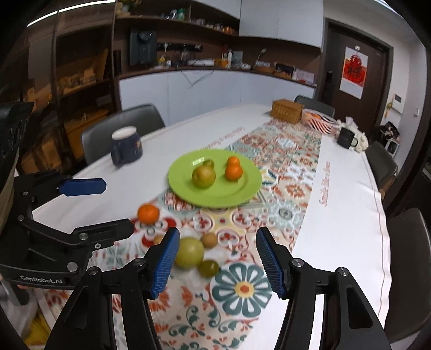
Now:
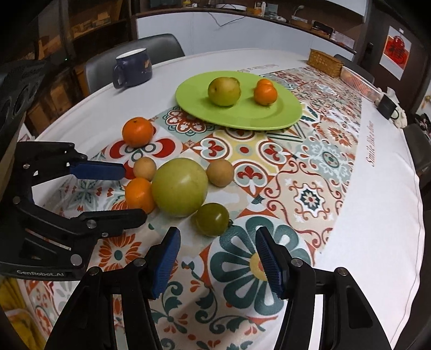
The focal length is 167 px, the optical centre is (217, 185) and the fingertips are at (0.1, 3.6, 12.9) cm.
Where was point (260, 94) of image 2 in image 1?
[230, 173]
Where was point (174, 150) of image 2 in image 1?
[176, 226]
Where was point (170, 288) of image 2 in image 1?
[191, 309]
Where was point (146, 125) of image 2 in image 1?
[155, 210]
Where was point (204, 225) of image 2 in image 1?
[205, 271]
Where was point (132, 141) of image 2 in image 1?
[146, 220]
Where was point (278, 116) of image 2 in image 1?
[244, 189]
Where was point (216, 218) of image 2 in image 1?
[211, 266]
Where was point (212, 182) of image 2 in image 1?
[206, 246]
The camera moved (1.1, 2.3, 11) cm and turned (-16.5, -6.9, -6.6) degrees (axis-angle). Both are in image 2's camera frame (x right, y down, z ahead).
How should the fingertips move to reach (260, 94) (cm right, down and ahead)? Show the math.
In image 1: (230, 173)
Lens distortion: too large to triangulate
Depth by eye: about 23.3 cm
Right of the camera: about 6.8 cm
Down from the camera: about -14.7 cm
From the fingertips = (right, down, depth) - fingertips = (6.8, -14.7, 23.3) - (0.1, 3.6, 12.9) = (6.7, -18.3, 10.4) cm
Between the fingers? no
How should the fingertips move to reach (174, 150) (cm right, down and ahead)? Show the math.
In image 1: (176, 226)
Lens distortion: too large to triangulate
Depth by eye: about 19.6 cm
Right of the camera: about -5.2 cm
Down from the camera: about -4.3 cm
From the fingertips = (right, down, depth) - fingertips = (-5.2, -4.3, 19.6) - (0.1, 3.6, 12.9) = (-5.3, -7.9, 6.7) cm
Between the fingers? no
